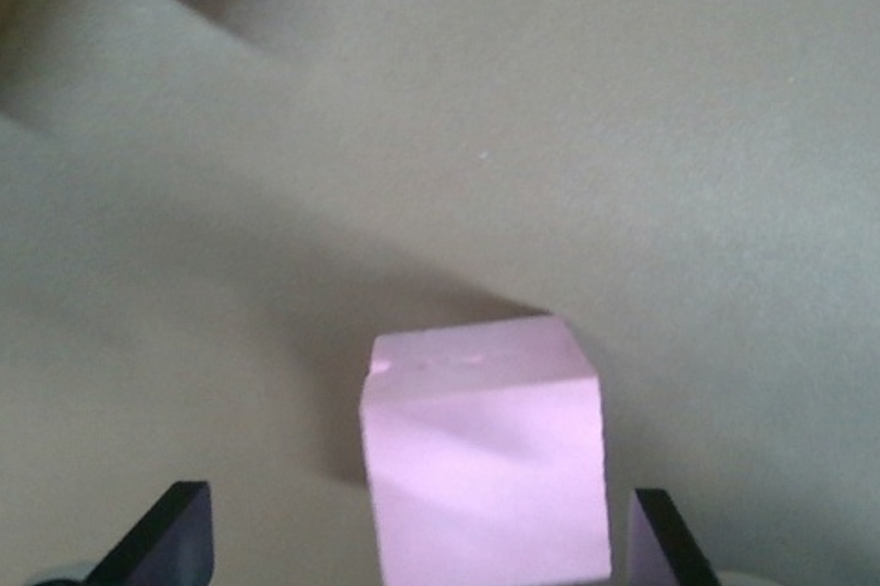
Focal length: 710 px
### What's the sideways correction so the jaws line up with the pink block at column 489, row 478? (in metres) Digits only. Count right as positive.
0.016

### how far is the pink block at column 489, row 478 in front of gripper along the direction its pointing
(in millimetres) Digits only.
23

